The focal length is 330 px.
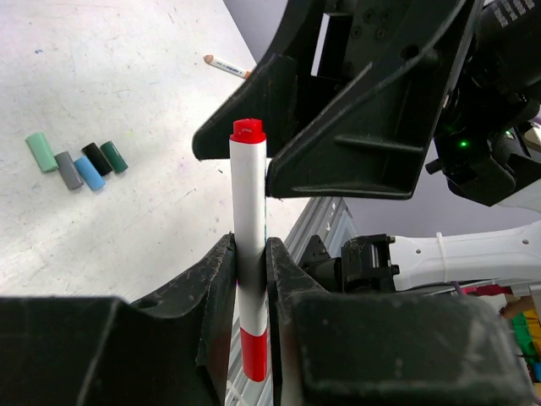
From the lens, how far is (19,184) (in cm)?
25.3

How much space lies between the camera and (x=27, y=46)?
289 mm

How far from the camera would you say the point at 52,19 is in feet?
1.036

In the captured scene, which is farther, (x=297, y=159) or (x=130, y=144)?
(x=130, y=144)

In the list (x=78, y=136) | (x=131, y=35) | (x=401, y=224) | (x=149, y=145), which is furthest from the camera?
(x=401, y=224)

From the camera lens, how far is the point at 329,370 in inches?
1.17

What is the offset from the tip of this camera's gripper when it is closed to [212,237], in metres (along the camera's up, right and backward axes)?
(-0.021, -0.058, -0.258)

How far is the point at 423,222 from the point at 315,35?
2.152 ft

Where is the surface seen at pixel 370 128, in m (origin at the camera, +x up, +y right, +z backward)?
(0.034, 0.047, -0.145)

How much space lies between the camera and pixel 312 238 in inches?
24.05

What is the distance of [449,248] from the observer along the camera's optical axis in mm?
420

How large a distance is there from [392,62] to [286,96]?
0.214 ft

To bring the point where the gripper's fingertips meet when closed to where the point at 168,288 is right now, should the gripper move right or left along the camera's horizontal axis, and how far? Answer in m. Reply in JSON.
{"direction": "left", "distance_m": 0.020}

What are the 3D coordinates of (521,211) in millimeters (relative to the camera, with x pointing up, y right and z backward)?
(-11, 501, -640)

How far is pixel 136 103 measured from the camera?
14.60 inches

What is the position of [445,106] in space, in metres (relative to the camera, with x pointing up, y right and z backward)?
(0.063, 0.115, -0.208)

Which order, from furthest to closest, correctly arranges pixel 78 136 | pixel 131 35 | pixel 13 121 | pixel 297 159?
pixel 131 35
pixel 78 136
pixel 13 121
pixel 297 159

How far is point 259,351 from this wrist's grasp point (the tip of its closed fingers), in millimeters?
52

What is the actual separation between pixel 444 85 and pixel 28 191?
0.289m

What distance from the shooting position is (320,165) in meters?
0.134

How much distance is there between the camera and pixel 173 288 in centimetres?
8.7

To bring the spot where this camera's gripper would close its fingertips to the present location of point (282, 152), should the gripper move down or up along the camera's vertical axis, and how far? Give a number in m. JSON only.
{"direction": "up", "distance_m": 0.037}

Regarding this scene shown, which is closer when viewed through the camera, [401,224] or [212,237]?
[212,237]

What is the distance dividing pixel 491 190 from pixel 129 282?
31.6cm

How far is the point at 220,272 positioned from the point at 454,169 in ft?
0.737

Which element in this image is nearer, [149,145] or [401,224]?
[149,145]

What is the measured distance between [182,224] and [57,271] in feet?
0.456
